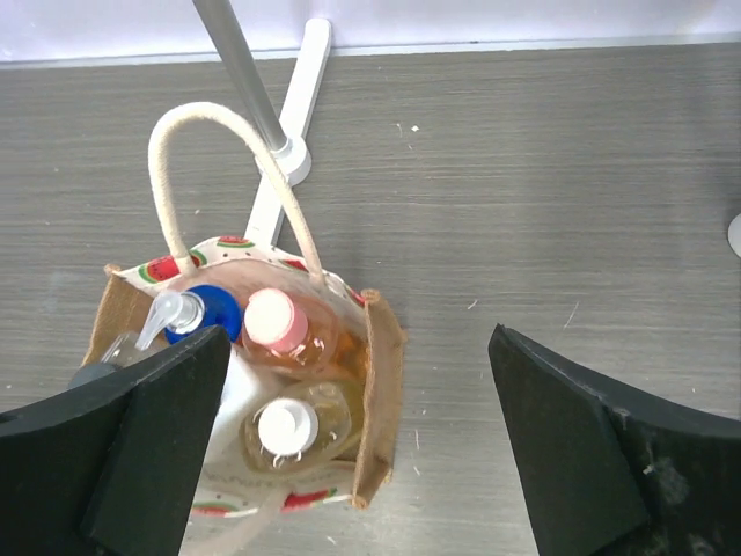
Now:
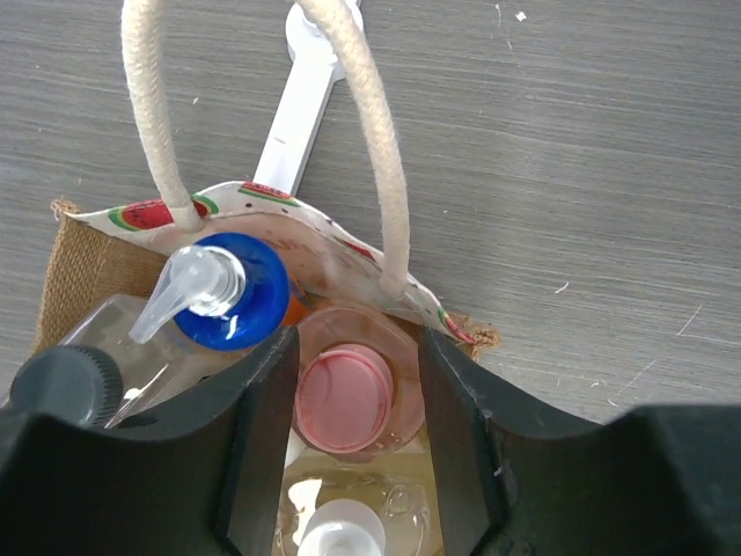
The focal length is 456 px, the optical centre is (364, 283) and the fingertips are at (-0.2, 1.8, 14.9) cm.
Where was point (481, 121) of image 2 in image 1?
[396, 197]
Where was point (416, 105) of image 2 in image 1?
[350, 194]
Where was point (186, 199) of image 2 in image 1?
[186, 252]
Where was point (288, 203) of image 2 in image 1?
[248, 245]
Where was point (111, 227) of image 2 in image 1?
[140, 281]
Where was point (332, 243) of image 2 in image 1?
[282, 270]
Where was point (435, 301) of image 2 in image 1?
[342, 282]
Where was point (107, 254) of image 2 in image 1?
[136, 301]
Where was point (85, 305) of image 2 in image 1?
[120, 333]
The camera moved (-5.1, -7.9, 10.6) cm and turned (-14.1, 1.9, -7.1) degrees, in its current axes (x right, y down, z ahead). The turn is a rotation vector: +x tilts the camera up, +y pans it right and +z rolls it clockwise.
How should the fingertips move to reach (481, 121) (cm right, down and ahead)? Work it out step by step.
In image 1: (396, 197)
Lens distortion: small
Without the rotation = (396, 197) rotated by (14.1, -1.9, 7.1) degrees = (401, 77)
Disparity in x = 401 - 481 = -80 px
Pixels from centre = 401 - 364 = 37 px
Depth = (focal length * move right - pixels from centre * move ahead) / disparity = (456 * (-5.1) - 37 * 10.6) / (-80) = (-2325.6 - 392.2) / (-80) = -2717.8 / (-80) = 34.0 cm
Right of the camera = (x - centre x) * depth / focal length = (481 - 364) * 34.0 / 456 = 8.7 cm
Down from the camera = (y - centre y) * depth / focal length = (121 - 283) * 34.0 / 456 = -12.1 cm
From the fingertips = (right, down, depth) - fingertips = (8.7, -12.1, 34.0) - (-0.2, 1.8, 14.9) = (8.9, -13.9, 19.1) cm
Between the fingers? no
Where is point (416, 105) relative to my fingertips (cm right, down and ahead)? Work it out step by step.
In image 1: (350, 194)
Lens distortion: small
Without the rotation = (350, 194) rotated by (14.1, -1.9, 7.1) degrees = (352, 67)
Disparity in x = 352 - 416 = -64 px
Pixels from centre = 352 - 364 = -12 px
Depth = (focal length * move right - pixels from centre * move ahead) / disparity = (456 * (-5.1) - (-12) * 10.6) / (-64) = (-2325.6 - (-127.2)) / (-64) = -2198.4 / (-64) = 34.4 cm
Right of the camera = (x - centre x) * depth / focal length = (416 - 364) * 34.4 / 456 = 3.9 cm
Down from the camera = (y - centre y) * depth / focal length = (105 - 283) * 34.4 / 456 = -13.4 cm
From the fingertips = (right, down, depth) - fingertips = (3.9, -13.4, 34.4) - (-0.2, 1.8, 14.9) = (4.1, -15.2, 19.5) cm
Between the fingers? no
